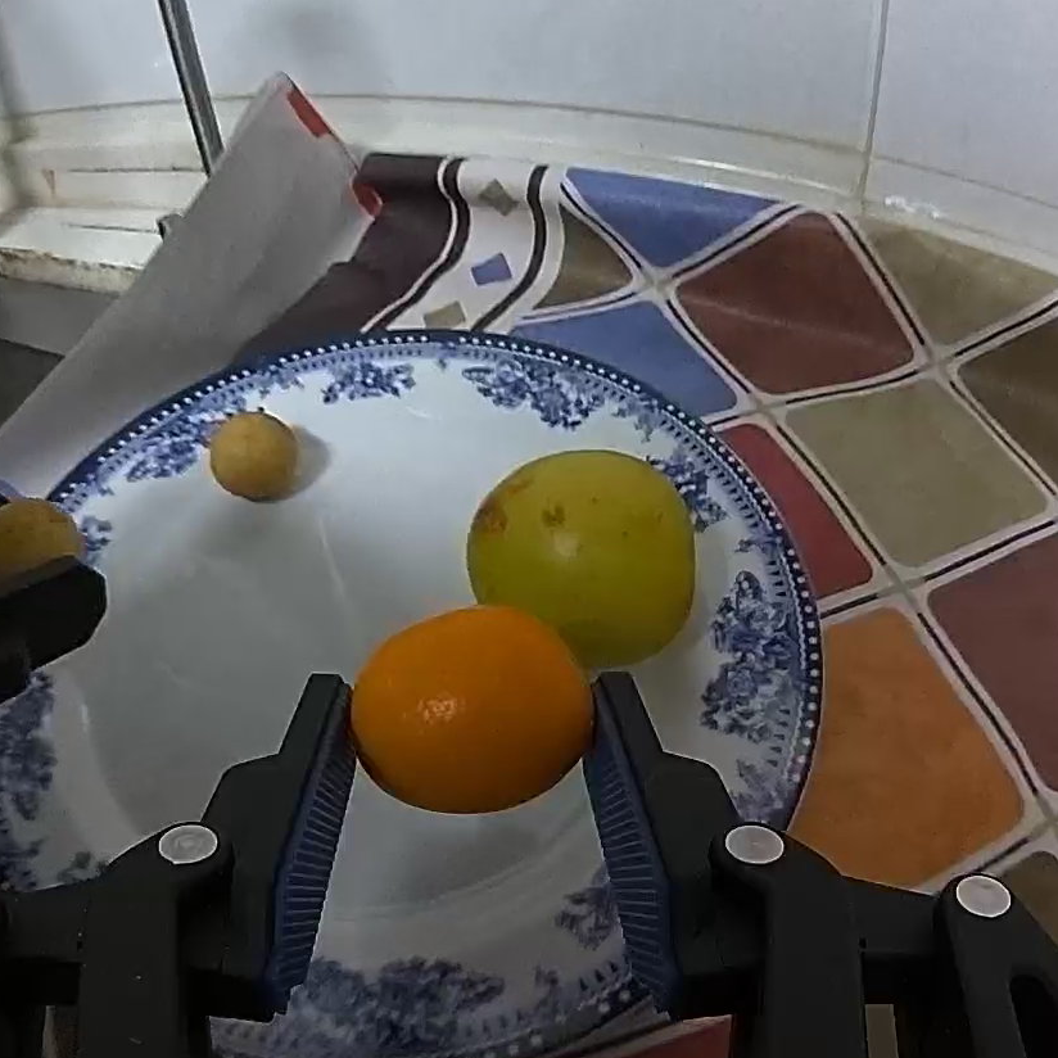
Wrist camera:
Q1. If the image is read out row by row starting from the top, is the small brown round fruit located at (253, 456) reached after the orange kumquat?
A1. no

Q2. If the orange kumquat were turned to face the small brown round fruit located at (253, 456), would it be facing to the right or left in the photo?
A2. left

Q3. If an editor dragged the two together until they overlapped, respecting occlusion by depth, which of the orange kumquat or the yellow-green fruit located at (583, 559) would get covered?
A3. the yellow-green fruit

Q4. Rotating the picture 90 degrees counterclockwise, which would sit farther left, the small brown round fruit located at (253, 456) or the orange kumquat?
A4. the small brown round fruit

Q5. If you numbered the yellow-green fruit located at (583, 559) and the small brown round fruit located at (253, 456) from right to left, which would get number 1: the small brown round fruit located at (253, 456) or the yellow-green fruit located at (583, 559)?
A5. the yellow-green fruit

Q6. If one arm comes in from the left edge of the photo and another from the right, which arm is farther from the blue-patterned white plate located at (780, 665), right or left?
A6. left

